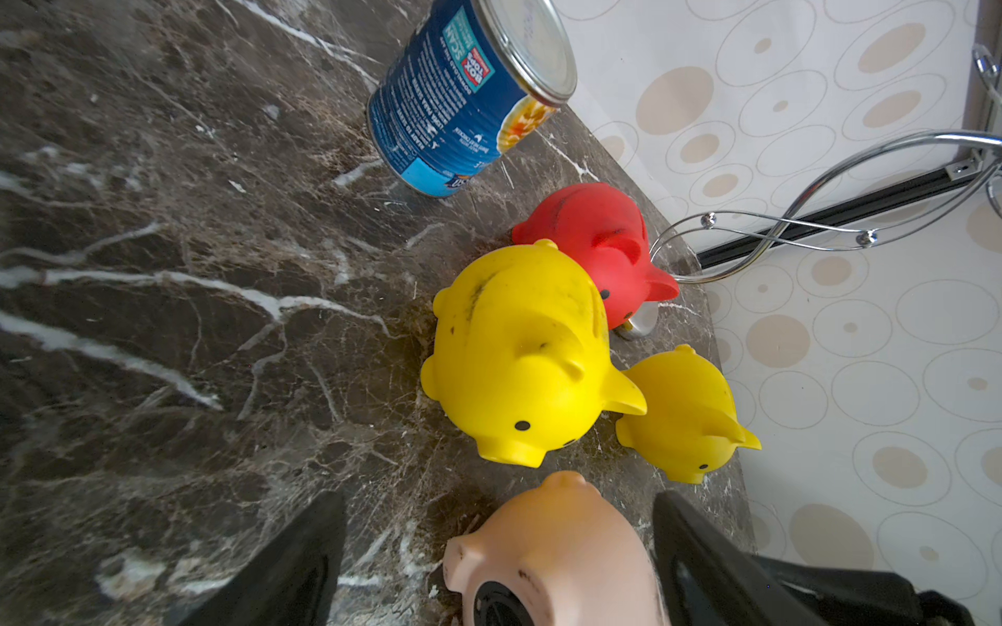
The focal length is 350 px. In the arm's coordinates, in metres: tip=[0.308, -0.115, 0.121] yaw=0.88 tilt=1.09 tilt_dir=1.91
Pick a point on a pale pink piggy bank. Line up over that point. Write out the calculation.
Pale pink piggy bank: pixel (555, 564)
Where the gripper would land: (333, 493)
Offset right in the image: about 0.071 m
Offset up in the image: about -0.027 m
Image right, in the arm's axes = (cos(yaw), sin(yaw)) = (cos(0.88), sin(0.88)) = (0.637, 0.771)
Image up, in the arm's axes = (-sin(yaw), cos(yaw)) = (-0.771, 0.637)
Move = offset right * image right + offset up * image up = 0.071 * (0.637, 0.771) + (-0.027) * (-0.771, 0.637) = (0.066, 0.038) m
Goal = tip + move = (0.308, -0.115) + (0.066, 0.038) = (0.374, -0.077) m
Distance to move = sqrt(0.066^2 + 0.038^2) = 0.076 m
Already lined up (within 0.02 m)? 0.076 >= 0.02, so no
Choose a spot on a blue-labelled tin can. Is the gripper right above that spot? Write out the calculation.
Blue-labelled tin can: pixel (481, 74)
Where the gripper would land: (333, 493)
Offset right in the image: about 0.004 m
Offset up in the image: about 0.184 m
Image right, in the arm's axes = (cos(yaw), sin(yaw)) = (cos(0.88), sin(0.88)) = (0.637, 0.771)
Image up, in the arm's axes = (-sin(yaw), cos(yaw)) = (-0.771, 0.637)
Move = offset right * image right + offset up * image up = 0.004 * (0.637, 0.771) + 0.184 * (-0.771, 0.637) = (-0.139, 0.120) m
Goal = tip + move = (0.308, -0.115) + (-0.139, 0.120) = (0.169, 0.005) m
Distance to move = sqrt((-0.139)^2 + 0.120^2) = 0.184 m
Lined up (within 0.02 m)? 0.184 >= 0.02, so no
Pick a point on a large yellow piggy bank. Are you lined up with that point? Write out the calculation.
Large yellow piggy bank: pixel (520, 374)
Where the gripper would land: (333, 493)
Offset right in the image: about 0.043 m
Offset up in the image: about 0.047 m
Image right, in the arm's axes = (cos(yaw), sin(yaw)) = (cos(0.88), sin(0.88)) = (0.637, 0.771)
Image up, in the arm's axes = (-sin(yaw), cos(yaw)) = (-0.771, 0.637)
Move = offset right * image right + offset up * image up = 0.043 * (0.637, 0.771) + 0.047 * (-0.771, 0.637) = (-0.009, 0.063) m
Goal = tip + move = (0.308, -0.115) + (-0.009, 0.063) = (0.299, -0.052) m
Distance to move = sqrt((-0.009)^2 + 0.063^2) = 0.064 m
Lined up (within 0.02 m)? 0.064 >= 0.02, so no
